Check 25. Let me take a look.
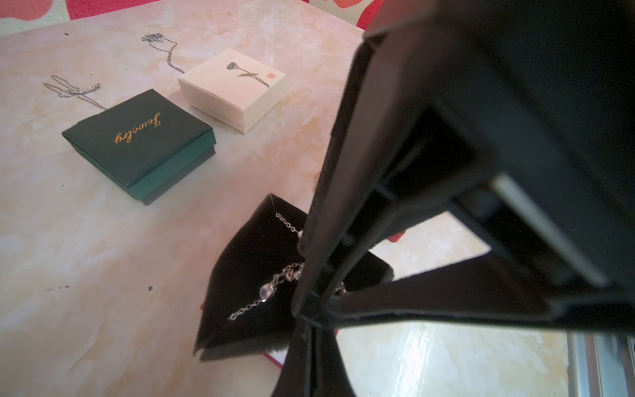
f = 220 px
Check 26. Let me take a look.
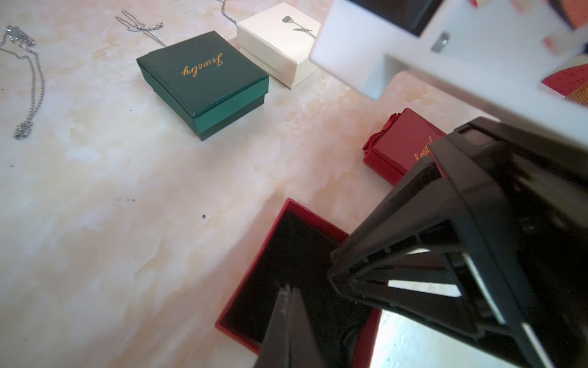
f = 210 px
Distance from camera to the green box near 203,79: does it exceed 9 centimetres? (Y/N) Y
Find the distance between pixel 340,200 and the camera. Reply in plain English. About 18.7 centimetres.
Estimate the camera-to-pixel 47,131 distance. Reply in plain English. Roughly 17.3 centimetres from the viewpoint.
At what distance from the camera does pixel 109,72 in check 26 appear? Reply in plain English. I'd estimate 21.4 centimetres.
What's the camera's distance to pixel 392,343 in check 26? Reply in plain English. I'd estimate 14.1 centimetres.
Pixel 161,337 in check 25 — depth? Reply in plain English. Approximately 15.0 centimetres.
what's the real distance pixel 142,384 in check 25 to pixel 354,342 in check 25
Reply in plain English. Just about 13.9 centimetres.
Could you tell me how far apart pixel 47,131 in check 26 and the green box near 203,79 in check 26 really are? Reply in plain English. That's roughly 13.7 centimetres.
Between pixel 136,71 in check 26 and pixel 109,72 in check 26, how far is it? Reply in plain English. Around 2.5 centimetres, point to point.
